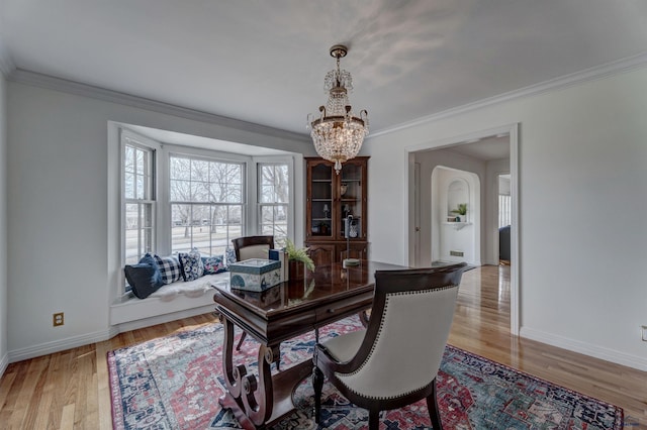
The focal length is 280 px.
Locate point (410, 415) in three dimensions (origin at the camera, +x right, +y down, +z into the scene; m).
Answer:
(0.55, 1.27, 1.78)

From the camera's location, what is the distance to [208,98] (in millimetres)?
3088

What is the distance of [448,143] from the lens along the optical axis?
11.6ft

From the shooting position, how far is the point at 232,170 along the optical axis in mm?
4461

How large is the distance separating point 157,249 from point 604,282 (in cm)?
484

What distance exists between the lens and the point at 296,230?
14.9 ft

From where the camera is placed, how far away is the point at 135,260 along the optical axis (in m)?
3.40

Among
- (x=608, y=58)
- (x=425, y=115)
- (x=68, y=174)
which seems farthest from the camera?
(x=425, y=115)

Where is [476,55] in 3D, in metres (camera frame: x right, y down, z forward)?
(1.20, -1.25, 2.20)

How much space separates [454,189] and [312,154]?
4527 mm

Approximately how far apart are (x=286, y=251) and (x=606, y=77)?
3.10 metres

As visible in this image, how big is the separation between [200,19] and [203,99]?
1403 mm

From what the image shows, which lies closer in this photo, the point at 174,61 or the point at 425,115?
the point at 174,61

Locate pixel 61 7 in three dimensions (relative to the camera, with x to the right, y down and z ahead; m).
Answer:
(-1.60, -1.27, 1.72)

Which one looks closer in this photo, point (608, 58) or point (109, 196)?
point (608, 58)

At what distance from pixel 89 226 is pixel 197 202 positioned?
1417 mm

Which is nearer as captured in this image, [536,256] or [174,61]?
[174,61]

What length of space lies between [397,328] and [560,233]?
8.10 feet

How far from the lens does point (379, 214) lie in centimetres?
439

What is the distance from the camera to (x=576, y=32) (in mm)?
1940

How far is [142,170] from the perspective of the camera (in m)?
3.58

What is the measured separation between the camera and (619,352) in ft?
7.80

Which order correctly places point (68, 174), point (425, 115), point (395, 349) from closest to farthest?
point (395, 349), point (68, 174), point (425, 115)
